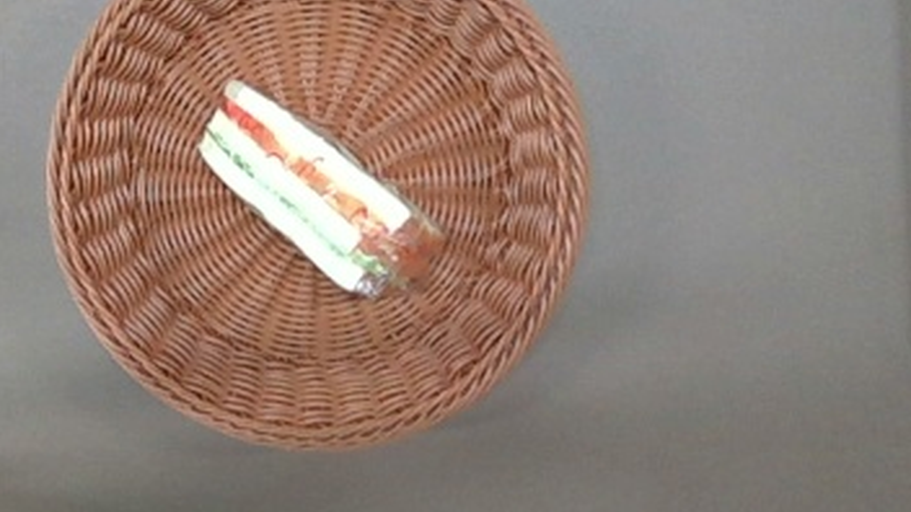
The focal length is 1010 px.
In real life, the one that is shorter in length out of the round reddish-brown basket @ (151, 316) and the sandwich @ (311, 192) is the sandwich.
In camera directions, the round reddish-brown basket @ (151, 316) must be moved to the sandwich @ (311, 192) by 0.094 meters to the right, 0.063 meters up and 0.091 meters back.
